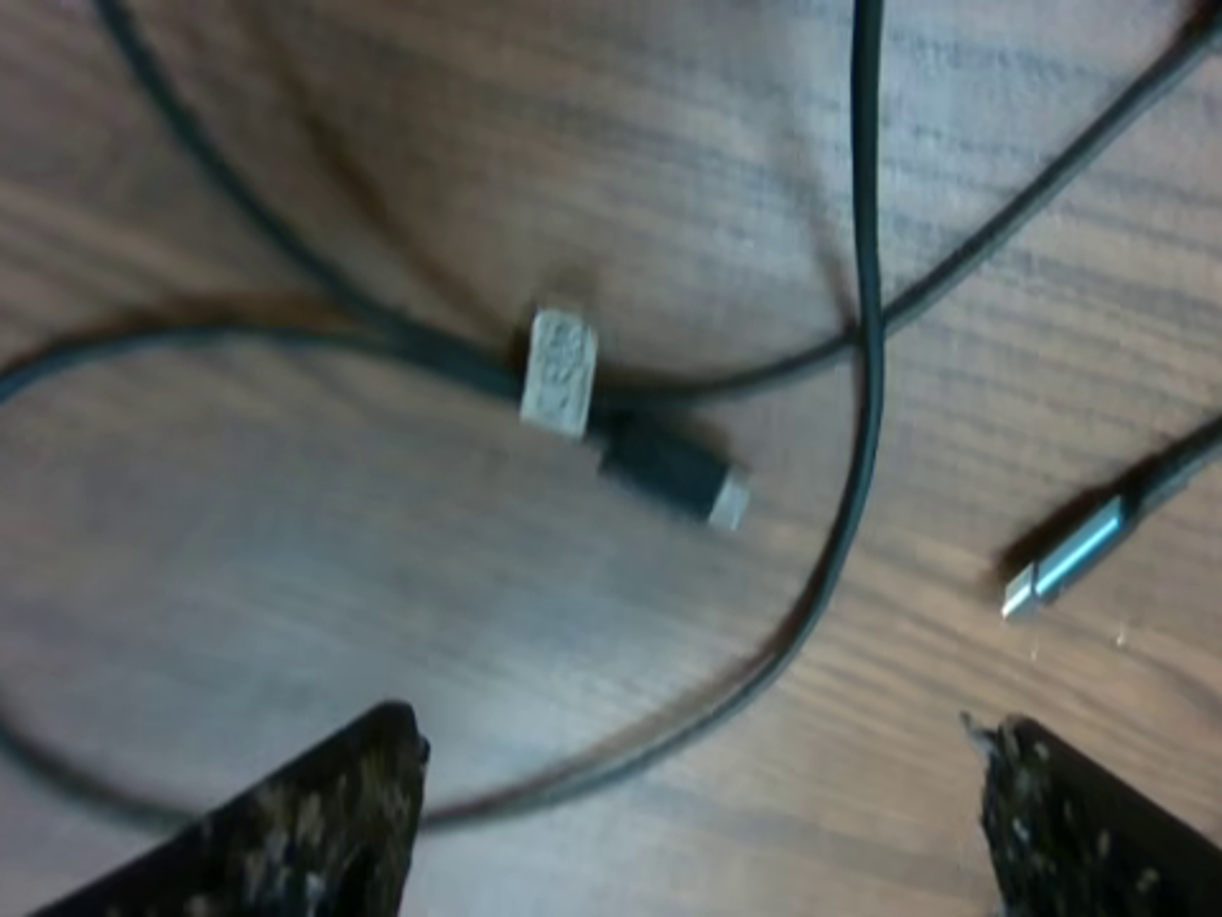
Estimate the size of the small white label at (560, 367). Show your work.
Physical span ≈ 1.9 cm
Endpoints: (552, 429), (569, 313)
Span in pixels = sqrt((569 - 552)^2 + (429 - 313)^2) = 117 px
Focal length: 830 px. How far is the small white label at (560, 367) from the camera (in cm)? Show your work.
Distance = focal length * physical span / span in pixels = 830 * 1.9 / 117 = 13.5 cm
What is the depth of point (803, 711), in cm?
17.5
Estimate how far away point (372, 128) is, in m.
0.12
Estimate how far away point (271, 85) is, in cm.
12.0
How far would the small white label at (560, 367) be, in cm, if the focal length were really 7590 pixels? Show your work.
Distance = focal length * physical span / span in pixels = 7590 * 1.9 / 117 = 123.3 cm
